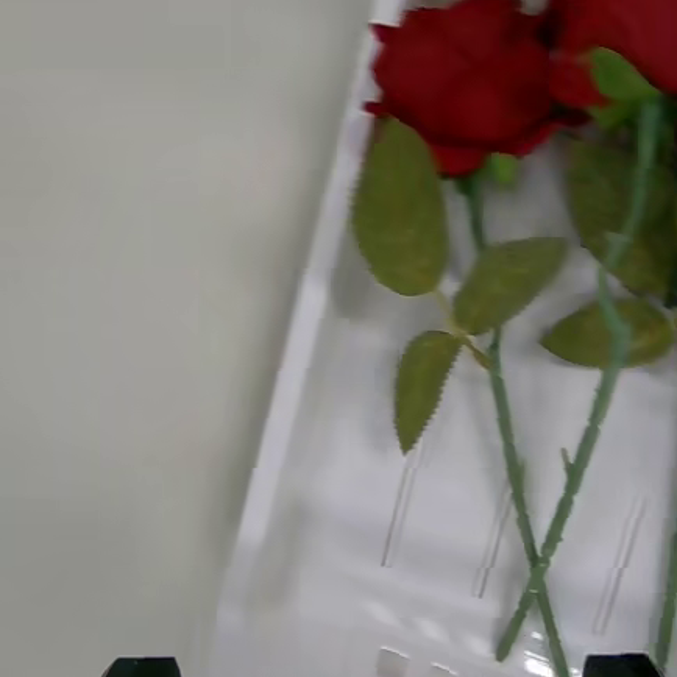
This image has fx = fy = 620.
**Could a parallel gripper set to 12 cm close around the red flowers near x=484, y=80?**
Yep

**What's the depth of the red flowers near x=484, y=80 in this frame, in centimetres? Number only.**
21.8

